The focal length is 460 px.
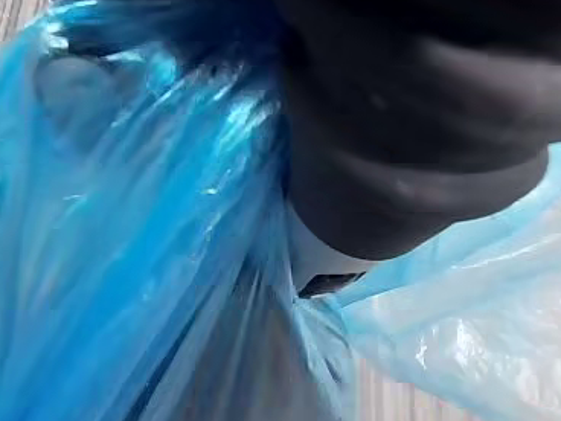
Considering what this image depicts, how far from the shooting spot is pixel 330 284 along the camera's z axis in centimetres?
9.4

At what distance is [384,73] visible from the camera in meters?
0.055

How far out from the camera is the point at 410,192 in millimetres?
66

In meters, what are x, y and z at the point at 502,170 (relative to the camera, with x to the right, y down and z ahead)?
(0.032, -0.006, 0.064)

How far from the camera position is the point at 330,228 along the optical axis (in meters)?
0.076

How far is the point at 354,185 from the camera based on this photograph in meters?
0.068

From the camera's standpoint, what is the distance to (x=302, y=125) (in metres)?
0.067

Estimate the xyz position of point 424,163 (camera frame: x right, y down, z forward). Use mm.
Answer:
(20, -7, 63)

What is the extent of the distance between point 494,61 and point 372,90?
0.014 metres

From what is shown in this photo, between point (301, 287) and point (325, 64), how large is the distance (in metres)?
0.047

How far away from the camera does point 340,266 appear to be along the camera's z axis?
3.29 inches

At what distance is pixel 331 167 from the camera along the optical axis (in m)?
0.069

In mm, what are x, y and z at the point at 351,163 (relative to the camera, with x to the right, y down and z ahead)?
(10, -7, 66)

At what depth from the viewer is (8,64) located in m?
0.085

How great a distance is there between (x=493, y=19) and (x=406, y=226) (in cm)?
3.4
